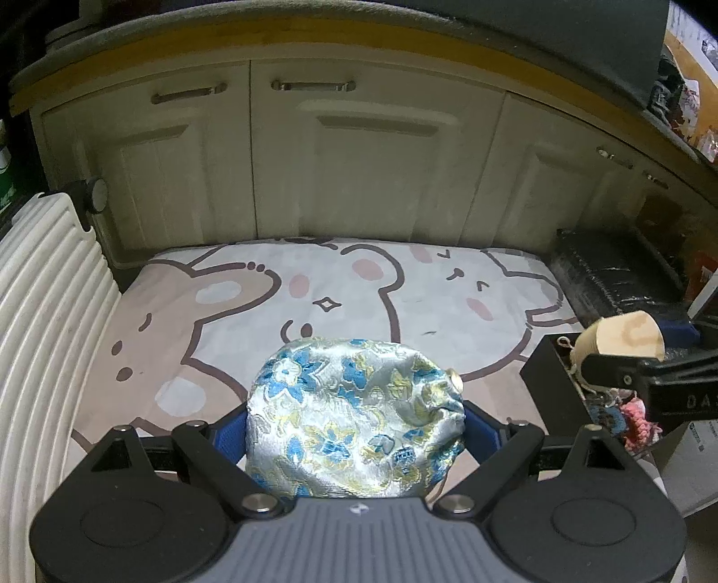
Give me the depth of the cartoon mat at (350,278). Reply in plain English. -> The camera sees the cartoon mat at (350,278) at a depth of 0.47 meters.
is the spot at (630,437) further away than 0.2 meters from cam
Return a boolean. -> true
How far off is the spot at (371,267) from whoever took this picture? Reply in plain English. -> The camera is separated from the spot at (371,267) by 0.50 meters.
What distance separates the spot at (482,127) from the camera? Reply in plain English. -> Relative to the camera, the spot at (482,127) sits at a depth of 0.40 meters.
